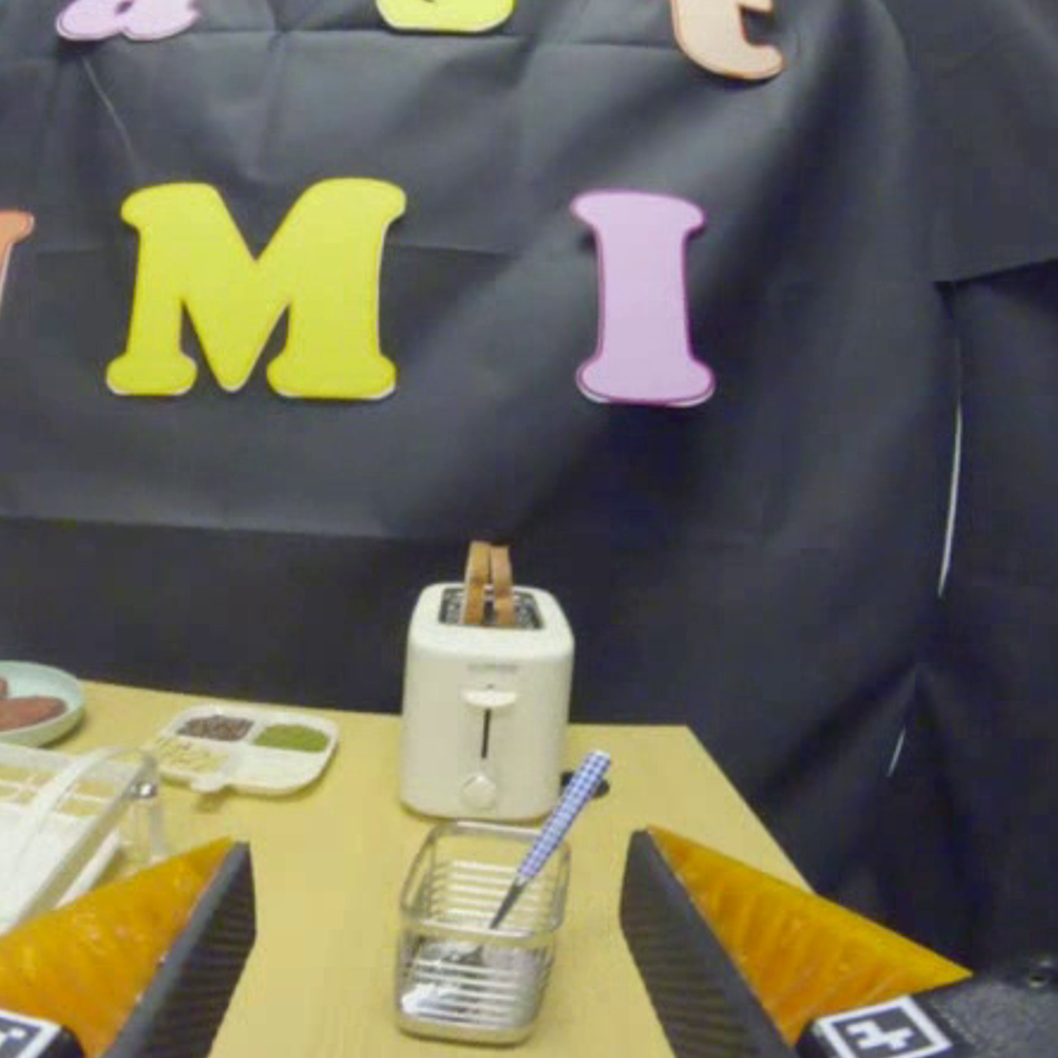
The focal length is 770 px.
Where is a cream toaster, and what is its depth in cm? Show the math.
Location: (477, 699)
Opposite edges: (403, 698), (567, 707)
Size in pixels = sqrt((567 - 403)^2 + (707 - 698)^2) = 164 px
True size ≈ 11.7 cm
Distance = focal length * true size / size in pixels = 770 * 11.7 / 164 = 54.9 cm
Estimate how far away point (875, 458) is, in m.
0.85
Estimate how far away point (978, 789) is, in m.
0.70
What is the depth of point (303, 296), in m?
0.84
